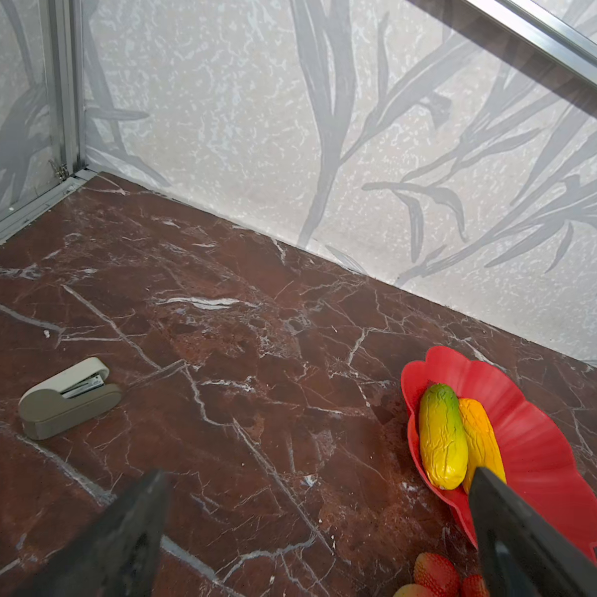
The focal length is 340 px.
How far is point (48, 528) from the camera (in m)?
0.228
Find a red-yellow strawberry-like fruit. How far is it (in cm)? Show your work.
Location: (434, 573)
Edge pixels: (413, 574), (457, 574)
Apparent span = 457 - 413 = 44 px
Physical span ≈ 3.6 cm
Depth = focal length × physical span / apparent span = 340 × 3.6 / 44 = 27.8 cm
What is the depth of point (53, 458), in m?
0.255
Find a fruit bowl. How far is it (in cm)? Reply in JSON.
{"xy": [543, 475], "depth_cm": 41.2}
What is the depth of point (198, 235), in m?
0.502
